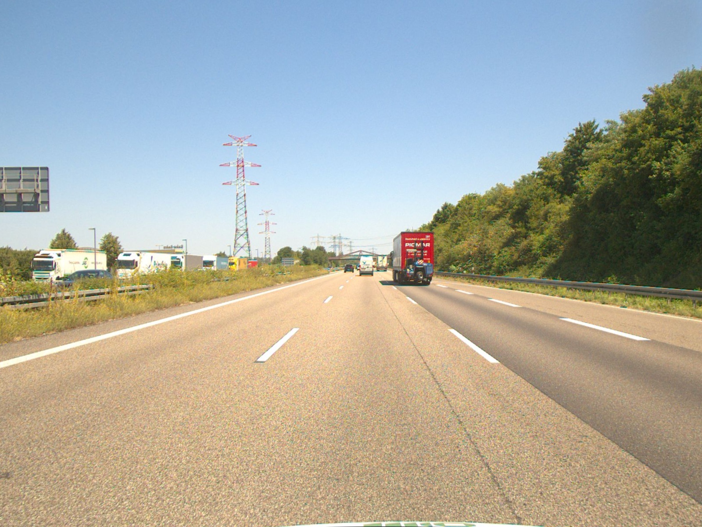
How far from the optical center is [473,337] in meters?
14.9

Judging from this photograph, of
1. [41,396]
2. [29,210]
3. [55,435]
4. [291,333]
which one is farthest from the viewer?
[29,210]

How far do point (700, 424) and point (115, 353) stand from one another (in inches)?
365

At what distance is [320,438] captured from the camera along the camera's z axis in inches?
248

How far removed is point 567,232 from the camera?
47.8 meters

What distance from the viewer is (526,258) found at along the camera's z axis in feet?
193

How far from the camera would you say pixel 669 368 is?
34.2 feet

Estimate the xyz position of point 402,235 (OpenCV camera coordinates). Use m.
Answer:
(3.92, -2.06, 54.13)

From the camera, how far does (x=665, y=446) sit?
5.95m

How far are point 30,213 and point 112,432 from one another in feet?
158

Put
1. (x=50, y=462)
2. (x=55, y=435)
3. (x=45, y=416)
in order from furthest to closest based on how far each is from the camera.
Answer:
(x=45, y=416), (x=55, y=435), (x=50, y=462)

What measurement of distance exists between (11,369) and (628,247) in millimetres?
34765

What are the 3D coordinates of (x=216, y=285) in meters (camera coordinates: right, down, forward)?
(-6.86, 1.05, 36.40)

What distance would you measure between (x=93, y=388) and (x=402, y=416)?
400 cm

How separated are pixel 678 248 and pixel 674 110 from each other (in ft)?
31.6

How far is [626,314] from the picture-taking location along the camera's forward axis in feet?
71.5

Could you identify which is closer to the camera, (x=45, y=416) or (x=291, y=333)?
(x=45, y=416)

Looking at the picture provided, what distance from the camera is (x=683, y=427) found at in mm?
6674

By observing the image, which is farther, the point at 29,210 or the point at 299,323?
the point at 29,210

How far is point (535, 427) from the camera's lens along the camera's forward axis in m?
6.70

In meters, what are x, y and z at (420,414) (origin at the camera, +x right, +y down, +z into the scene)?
(0.71, 1.46, 7.18)

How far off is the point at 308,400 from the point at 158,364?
3831 millimetres
